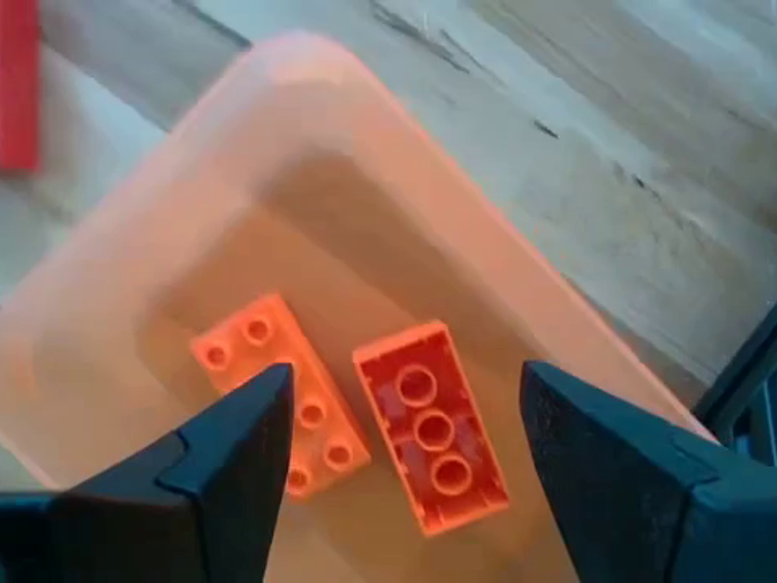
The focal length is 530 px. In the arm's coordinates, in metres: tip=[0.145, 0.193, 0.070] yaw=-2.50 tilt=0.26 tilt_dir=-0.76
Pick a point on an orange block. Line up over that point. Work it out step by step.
Orange block: at (408, 365)
Going straight down, the gripper lands at: (405, 345)
Gap right in the image ~ 0.001 m
Gap up in the image ~ -0.006 m
Image right, in the arm's axes = (cos(yaw), sin(yaw)) = (cos(-2.50), sin(-2.50)) = (-0.801, -0.598)
Image up, in the arm's axes = (-sin(yaw), cos(yaw)) = (0.598, -0.801)
Move = gap right * image right + gap up * image up = 0.001 * (-0.801, -0.598) + (-0.006) * (0.598, -0.801) = (-0.004, 0.004) m
New position = tip + move = (0.145, 0.193) + (-0.004, 0.004) = (0.141, 0.197) m
Length of the move = sqrt((-0.004)**2 + 0.004**2) = 0.006 m
Lined up before moving (within 0.02 m)? 0.006 < 0.02, so yes
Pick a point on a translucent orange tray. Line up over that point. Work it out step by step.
Translucent orange tray: at (297, 196)
Going straight down, the gripper lands at: (405, 345)
Gap right in the image ~ -0.039 m
Gap up in the image ~ 0.045 m
Image right, in the arm's axes = (cos(yaw), sin(yaw)) = (cos(-2.50), sin(-2.50)) = (-0.801, -0.598)
Image up, in the arm's axes = (-sin(yaw), cos(yaw)) = (0.598, -0.801)
Move = gap right * image right + gap up * image up = -0.039 * (-0.801, -0.598) + 0.045 * (0.598, -0.801) = (0.058, -0.013) m
New position = tip + move = (0.145, 0.193) + (0.058, -0.013) = (0.203, 0.180) m
Length of the move = sqrt(0.058**2 + (-0.013)**2) = 0.059 m
Lined up before moving (within 0.02 m)? 0.059 >= 0.02, so no
